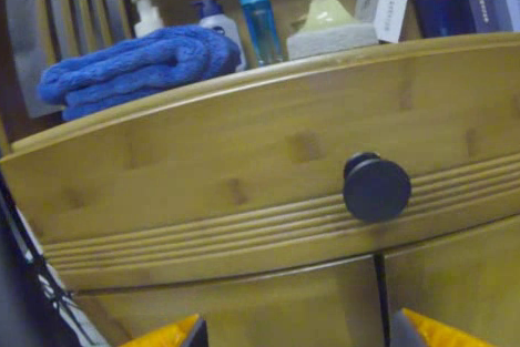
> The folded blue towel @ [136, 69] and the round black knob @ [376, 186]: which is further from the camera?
folded blue towel
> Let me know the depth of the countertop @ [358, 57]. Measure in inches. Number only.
8.1
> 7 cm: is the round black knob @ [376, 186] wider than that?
no
